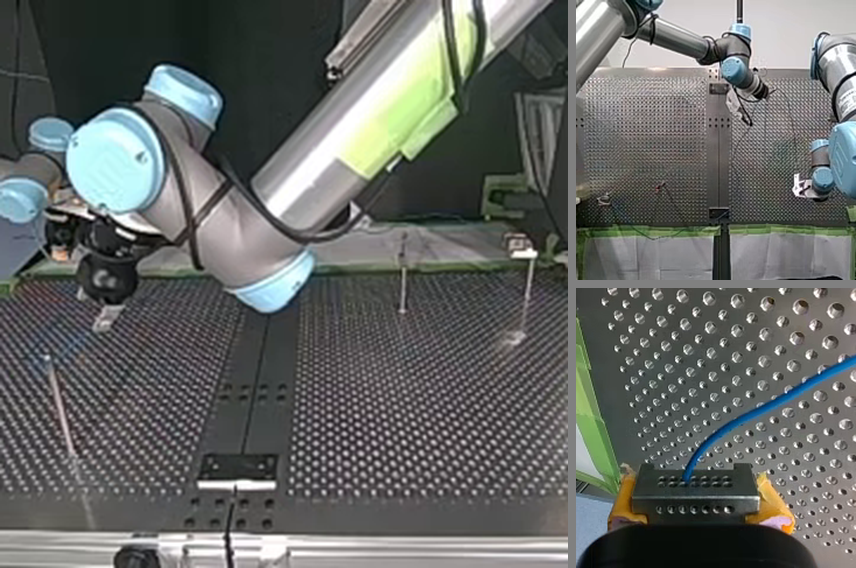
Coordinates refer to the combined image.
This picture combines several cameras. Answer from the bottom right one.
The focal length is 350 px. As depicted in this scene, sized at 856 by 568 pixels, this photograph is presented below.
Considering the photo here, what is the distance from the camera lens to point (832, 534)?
0.34 meters

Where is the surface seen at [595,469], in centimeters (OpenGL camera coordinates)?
(-16.3, -5.6, -46.4)

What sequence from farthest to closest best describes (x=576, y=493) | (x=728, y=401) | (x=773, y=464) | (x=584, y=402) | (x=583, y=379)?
(x=576, y=493) → (x=584, y=402) → (x=583, y=379) → (x=773, y=464) → (x=728, y=401)

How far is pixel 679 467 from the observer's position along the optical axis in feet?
1.23

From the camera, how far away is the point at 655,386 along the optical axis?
313 millimetres

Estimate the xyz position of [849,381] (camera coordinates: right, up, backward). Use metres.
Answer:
(0.086, 0.030, -0.236)

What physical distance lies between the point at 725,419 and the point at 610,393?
0.12 meters

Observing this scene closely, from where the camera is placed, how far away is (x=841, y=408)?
0.25m

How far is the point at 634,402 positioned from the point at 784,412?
0.15 metres

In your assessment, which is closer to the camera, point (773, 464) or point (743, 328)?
point (743, 328)

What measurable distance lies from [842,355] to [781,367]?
0.04 m

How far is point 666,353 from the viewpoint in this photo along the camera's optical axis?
0.28 metres

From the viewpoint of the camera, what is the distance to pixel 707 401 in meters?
0.30

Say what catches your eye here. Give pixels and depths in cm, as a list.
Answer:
- bench (847, 479): 29.0 cm

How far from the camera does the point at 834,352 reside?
228 mm

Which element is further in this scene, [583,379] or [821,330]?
[583,379]

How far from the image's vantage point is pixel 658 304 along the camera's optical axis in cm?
25.7

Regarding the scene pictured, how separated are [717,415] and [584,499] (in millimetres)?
285
